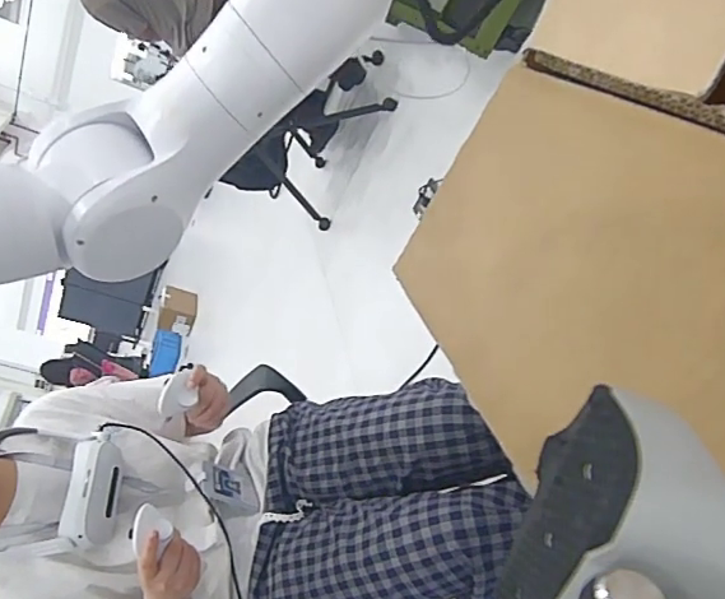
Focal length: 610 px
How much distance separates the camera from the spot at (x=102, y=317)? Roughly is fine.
It's roughly 4.8 m from the lens.
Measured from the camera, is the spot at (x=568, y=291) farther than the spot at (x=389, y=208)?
No
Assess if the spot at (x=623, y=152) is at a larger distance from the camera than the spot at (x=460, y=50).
No
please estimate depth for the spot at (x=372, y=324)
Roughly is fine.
About 2.0 m.
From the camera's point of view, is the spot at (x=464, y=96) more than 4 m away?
No
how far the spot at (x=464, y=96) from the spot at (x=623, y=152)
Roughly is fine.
Best guess: 1.8 m.
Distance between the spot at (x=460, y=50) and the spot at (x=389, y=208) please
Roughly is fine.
About 0.5 m.
